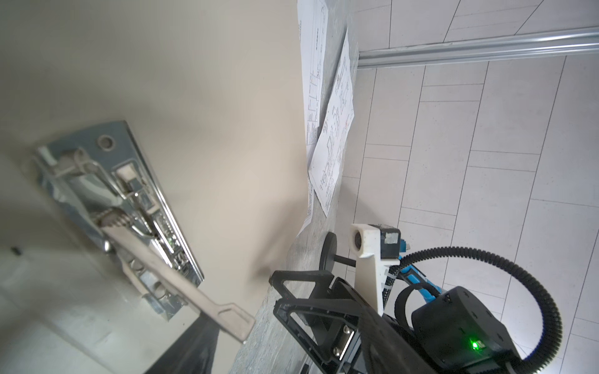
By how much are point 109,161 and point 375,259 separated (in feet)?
0.72

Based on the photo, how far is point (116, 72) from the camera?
0.268 ft

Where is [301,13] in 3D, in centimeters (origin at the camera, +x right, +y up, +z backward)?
(1.2, 17.7, -21.3)

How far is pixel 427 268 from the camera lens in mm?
590

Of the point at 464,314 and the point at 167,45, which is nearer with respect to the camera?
the point at 167,45

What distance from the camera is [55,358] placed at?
0.257 feet

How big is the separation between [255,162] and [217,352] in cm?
14.9

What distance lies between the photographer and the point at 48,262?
73 millimetres

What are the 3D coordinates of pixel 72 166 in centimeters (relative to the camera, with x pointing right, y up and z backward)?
(-7.8, 1.1, -7.4)

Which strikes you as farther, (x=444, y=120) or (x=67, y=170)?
(x=444, y=120)

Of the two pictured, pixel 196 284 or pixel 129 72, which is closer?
pixel 129 72

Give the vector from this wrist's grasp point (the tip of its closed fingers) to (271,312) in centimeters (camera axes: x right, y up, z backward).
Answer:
(-2.2, -8.3, -16.8)

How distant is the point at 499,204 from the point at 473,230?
82 millimetres

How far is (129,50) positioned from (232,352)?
21.8 cm

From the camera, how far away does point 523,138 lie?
49.3 centimetres

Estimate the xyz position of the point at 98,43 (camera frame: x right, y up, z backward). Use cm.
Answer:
(-7.0, 5.3, -7.6)

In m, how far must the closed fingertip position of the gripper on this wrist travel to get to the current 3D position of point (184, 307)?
0.08

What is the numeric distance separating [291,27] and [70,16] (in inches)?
6.93

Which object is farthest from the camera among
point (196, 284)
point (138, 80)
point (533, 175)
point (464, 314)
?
point (533, 175)

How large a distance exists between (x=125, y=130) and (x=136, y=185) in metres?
0.02

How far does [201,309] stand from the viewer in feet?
0.26

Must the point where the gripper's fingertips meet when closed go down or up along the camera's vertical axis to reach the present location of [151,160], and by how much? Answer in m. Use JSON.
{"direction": "up", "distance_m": 0.068}

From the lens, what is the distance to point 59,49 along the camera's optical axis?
0.223 ft

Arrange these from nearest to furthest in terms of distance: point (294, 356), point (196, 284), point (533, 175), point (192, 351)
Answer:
1. point (192, 351)
2. point (196, 284)
3. point (294, 356)
4. point (533, 175)

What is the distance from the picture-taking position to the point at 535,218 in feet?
1.62

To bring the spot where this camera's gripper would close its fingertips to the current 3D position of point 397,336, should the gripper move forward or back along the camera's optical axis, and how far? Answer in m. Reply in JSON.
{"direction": "back", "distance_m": 0.021}

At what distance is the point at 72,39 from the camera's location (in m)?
0.07
